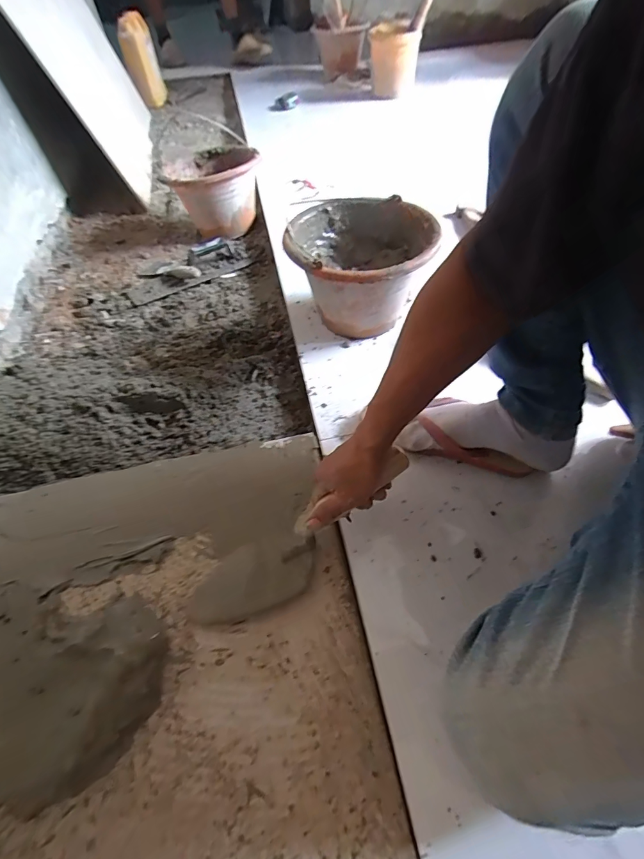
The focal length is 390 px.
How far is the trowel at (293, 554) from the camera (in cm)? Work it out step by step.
Endpoints: (190, 617), (408, 464)
Real size ~ 32.1 cm
Apparent size = sqrt((408 - 190)**2 + (617 - 464)**2) = 266 px
Depth = focal length * real size / apparent size = 390 * 32.1 / 266 = 47.1 cm
